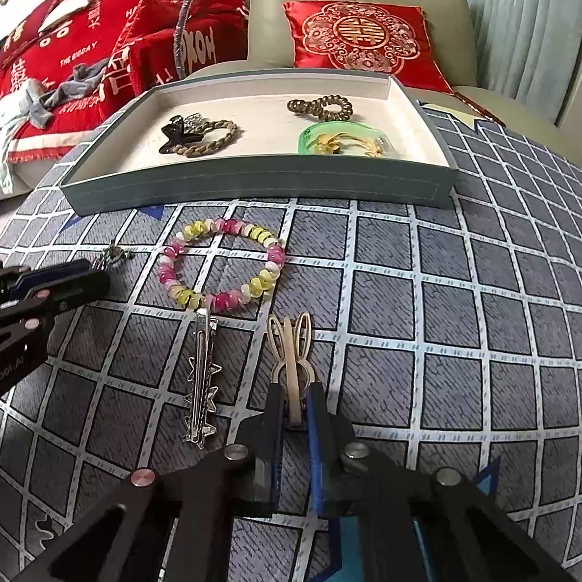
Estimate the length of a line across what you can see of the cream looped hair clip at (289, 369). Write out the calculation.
Actual span ≈ 1.8 cm
Edge pixels: (272, 371), (312, 367)
Span in the image = √((312 - 272)² + (371 - 367)²) = 40 px
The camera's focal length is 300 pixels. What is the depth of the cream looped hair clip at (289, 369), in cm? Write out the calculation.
Distance from the camera = focal length × actual span / span in the image = 300 × 1.8 / 40 = 13.5 cm
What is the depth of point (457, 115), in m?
0.28
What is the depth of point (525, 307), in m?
0.15
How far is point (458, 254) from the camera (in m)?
0.17
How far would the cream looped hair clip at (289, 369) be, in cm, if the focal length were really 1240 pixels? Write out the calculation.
Distance from the camera = focal length × actual span / span in the image = 1240 × 1.8 / 40 = 55.8 cm
